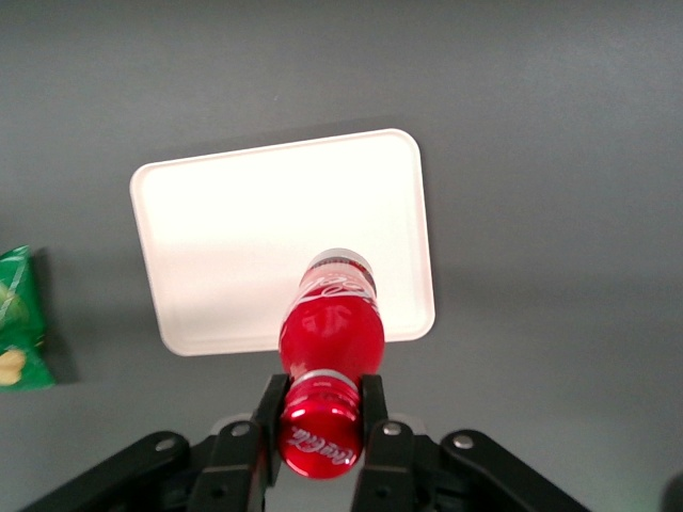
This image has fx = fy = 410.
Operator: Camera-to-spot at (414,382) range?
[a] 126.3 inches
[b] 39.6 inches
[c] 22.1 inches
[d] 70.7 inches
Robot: c
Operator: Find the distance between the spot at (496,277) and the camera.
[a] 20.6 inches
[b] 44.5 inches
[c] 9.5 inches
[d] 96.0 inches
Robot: a
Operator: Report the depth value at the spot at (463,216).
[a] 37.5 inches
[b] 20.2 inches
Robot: b
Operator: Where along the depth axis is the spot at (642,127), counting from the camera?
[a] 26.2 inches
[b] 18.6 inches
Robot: b
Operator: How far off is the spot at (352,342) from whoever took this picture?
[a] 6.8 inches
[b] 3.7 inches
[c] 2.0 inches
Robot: a
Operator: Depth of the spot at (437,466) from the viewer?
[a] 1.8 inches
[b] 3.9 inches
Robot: b
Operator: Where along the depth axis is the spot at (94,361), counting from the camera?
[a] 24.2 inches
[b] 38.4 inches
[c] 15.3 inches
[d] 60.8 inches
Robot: a
